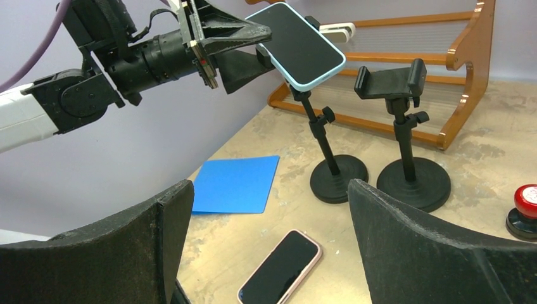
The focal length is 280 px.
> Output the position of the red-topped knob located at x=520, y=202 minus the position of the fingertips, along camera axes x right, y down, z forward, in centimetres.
28.9, 3.8, 16.6
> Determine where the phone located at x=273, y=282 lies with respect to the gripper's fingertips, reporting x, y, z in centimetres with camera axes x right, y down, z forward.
0.1, 18.6, 28.9
